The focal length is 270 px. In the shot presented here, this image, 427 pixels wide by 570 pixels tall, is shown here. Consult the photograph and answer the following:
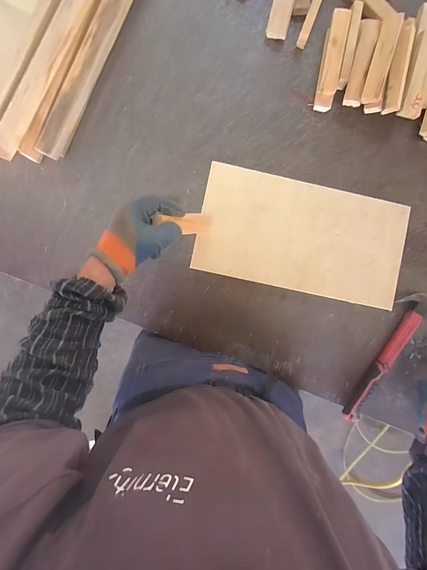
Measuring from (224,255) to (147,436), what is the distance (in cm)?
36.7

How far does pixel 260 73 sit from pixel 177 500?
710 mm

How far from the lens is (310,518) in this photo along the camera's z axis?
22.6 centimetres

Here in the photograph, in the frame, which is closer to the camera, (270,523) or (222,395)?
(270,523)

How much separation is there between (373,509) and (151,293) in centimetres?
168.9

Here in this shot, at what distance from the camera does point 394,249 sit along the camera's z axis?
21.92 inches

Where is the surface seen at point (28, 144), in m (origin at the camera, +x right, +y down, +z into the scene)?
(-0.351, -0.269, 0.532)

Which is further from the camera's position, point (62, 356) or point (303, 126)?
point (303, 126)

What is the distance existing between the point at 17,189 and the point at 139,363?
44.3 centimetres

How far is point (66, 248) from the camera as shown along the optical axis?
0.597 meters

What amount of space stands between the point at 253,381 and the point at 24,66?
68.5 centimetres

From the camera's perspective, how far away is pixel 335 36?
20.27 inches

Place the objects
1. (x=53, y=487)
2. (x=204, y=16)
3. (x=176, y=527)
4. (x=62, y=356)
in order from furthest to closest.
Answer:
(x=204, y=16) > (x=62, y=356) > (x=53, y=487) > (x=176, y=527)

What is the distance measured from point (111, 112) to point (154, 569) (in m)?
0.672

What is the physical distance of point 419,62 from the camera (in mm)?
492

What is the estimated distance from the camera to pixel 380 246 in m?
0.556

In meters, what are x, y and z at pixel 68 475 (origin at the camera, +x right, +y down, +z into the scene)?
(-0.116, 0.153, 0.232)

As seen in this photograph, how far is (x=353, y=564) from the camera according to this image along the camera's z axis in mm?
215

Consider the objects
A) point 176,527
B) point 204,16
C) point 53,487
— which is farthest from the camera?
point 204,16

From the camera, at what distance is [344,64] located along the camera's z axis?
0.523 metres

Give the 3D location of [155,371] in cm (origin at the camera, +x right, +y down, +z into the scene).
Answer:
(-9.7, 14.5, 47.5)

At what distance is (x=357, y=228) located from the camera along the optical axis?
55.9 centimetres

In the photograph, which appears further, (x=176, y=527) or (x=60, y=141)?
(x=60, y=141)
